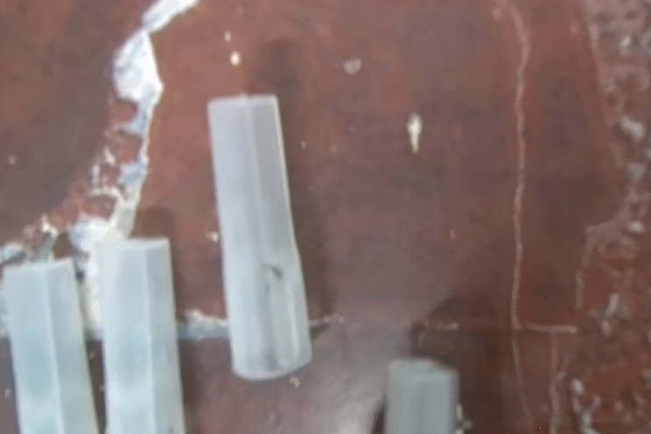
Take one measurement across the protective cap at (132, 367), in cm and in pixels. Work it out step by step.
Real span ≈ 1.3 cm
Edge pixels: (103, 369), (179, 365)
Apparent span = √((179 − 103)² + (369 − 365)²) = 76 px
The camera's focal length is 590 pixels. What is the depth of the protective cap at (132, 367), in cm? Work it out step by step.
Distance from the camera = focal length × real span / apparent span = 590 × 1.3 / 76 = 10.1 cm
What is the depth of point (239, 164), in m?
0.089
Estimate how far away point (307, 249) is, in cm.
9.9
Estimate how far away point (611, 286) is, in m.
0.087
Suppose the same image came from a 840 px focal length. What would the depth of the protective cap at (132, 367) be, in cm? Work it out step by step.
Distance from the camera = focal length × real span / apparent span = 840 × 1.3 / 76 = 14.4 cm
